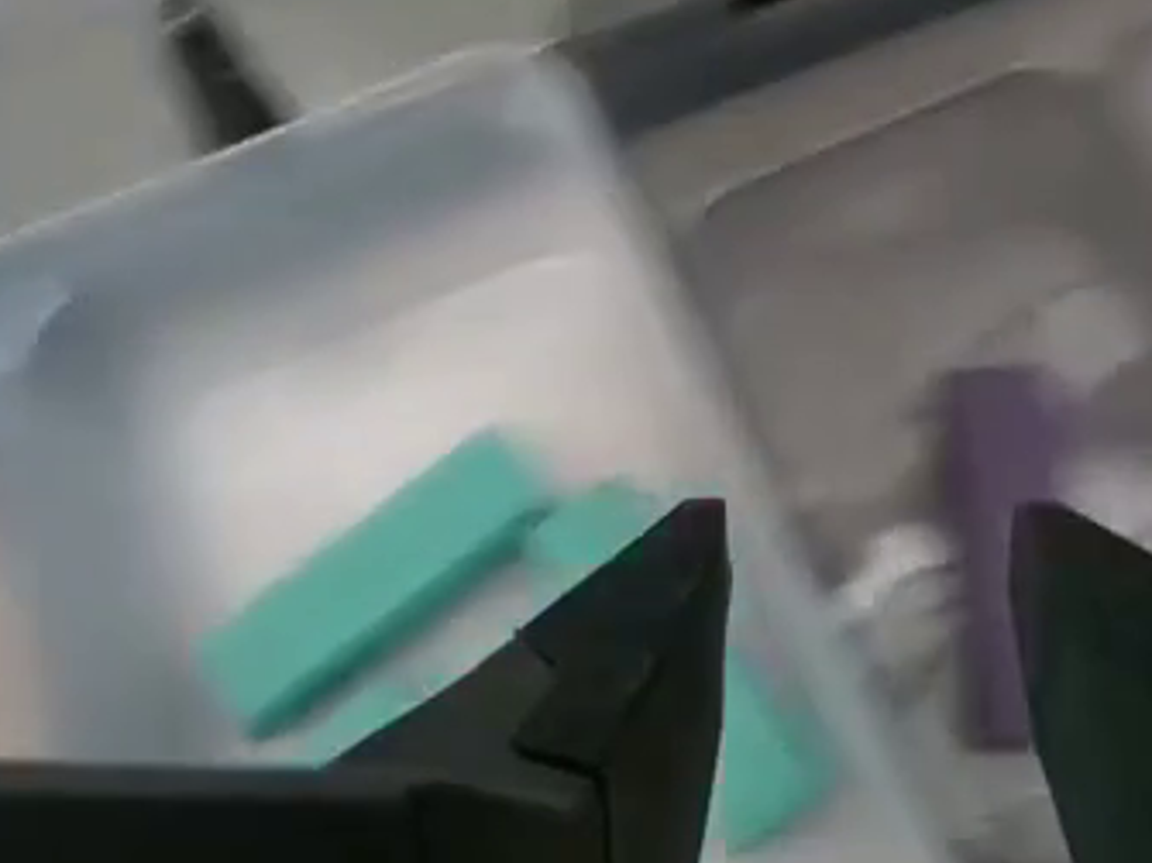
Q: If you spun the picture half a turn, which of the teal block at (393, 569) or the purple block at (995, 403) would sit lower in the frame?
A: the purple block
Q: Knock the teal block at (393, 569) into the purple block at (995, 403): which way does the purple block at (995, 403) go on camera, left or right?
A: right
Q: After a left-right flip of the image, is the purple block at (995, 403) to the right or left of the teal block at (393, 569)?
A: left
